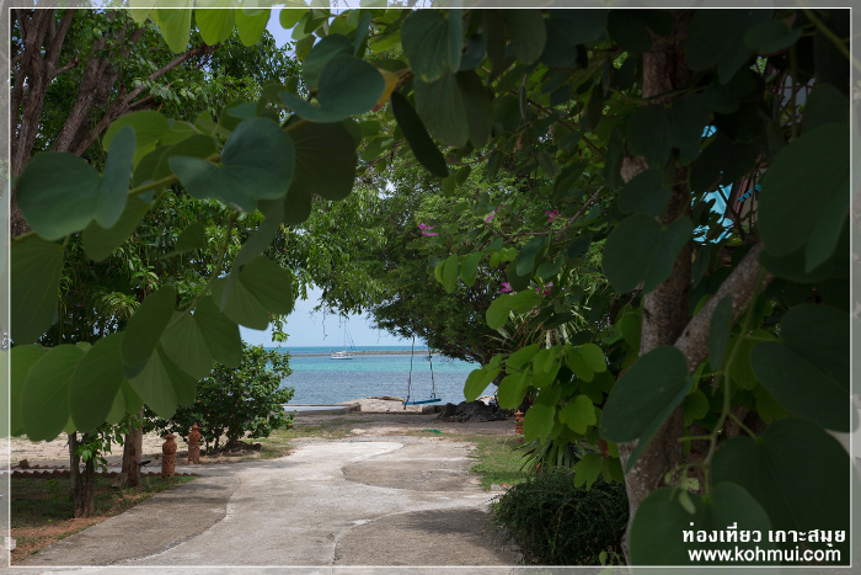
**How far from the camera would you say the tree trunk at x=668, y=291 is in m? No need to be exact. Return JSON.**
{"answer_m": 4.6}

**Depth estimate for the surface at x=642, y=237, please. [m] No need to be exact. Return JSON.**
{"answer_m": 4.4}

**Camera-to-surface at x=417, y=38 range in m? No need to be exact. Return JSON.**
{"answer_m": 4.3}

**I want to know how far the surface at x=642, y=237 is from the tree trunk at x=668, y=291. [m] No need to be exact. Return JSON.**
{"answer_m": 0.4}

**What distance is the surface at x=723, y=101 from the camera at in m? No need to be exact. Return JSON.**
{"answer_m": 4.4}

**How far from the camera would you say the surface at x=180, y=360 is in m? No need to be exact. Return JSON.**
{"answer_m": 4.4}

